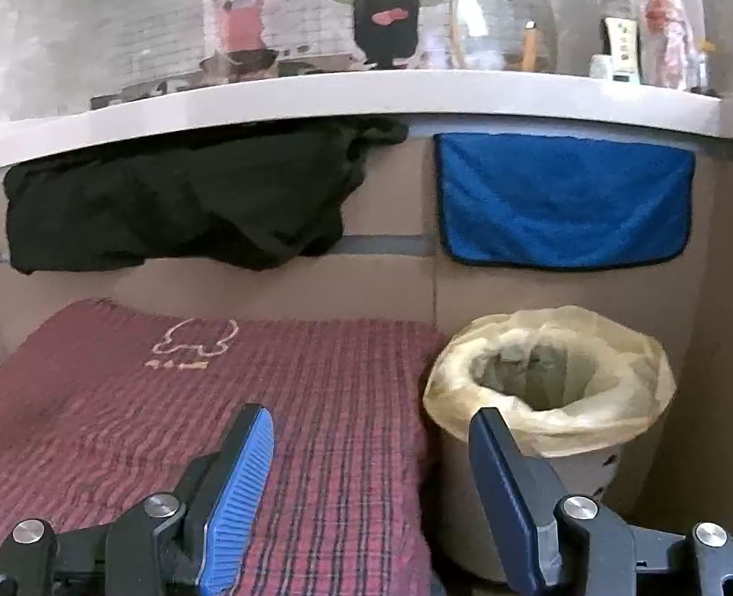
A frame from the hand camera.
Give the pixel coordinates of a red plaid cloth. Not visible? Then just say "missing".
154,432
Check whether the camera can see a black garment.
Yes
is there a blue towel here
Yes
